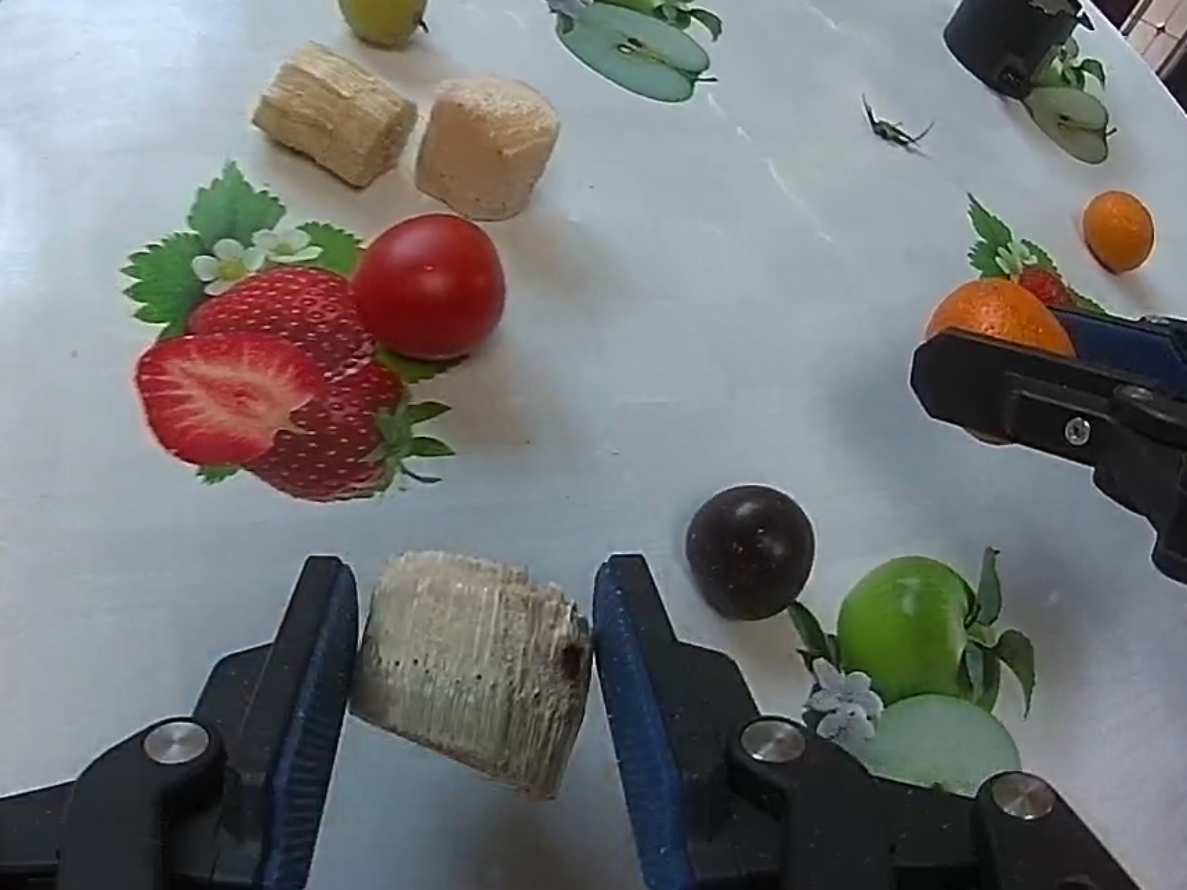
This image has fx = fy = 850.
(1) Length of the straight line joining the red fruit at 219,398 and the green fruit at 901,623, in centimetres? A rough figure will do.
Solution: Approximately 17 cm.
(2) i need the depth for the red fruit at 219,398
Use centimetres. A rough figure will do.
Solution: It's roughly 18 cm from the lens.
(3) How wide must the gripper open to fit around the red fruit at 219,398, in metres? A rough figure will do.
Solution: 0.04 m or so.
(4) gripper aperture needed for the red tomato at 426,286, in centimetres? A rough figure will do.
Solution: Just about 3 cm.
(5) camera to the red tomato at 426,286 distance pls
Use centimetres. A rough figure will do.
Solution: That's 18 cm.
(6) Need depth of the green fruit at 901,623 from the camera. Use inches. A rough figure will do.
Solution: Somewhere near 7 in.
